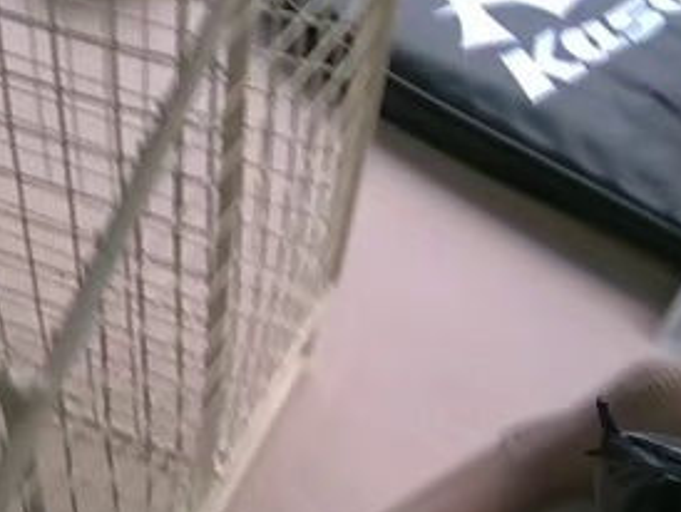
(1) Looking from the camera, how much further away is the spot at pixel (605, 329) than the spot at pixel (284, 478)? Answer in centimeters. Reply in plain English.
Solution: About 6.9 cm further away.
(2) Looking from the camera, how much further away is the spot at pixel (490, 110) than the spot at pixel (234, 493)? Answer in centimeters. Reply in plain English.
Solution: About 11.4 cm further away.
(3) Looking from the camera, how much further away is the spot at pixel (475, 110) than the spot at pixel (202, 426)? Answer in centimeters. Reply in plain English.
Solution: About 15.6 cm further away.
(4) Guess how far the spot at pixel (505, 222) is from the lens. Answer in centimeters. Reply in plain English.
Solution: Looks like 39.4 cm.
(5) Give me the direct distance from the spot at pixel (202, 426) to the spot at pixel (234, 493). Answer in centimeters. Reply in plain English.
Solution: I get 4.8 cm.
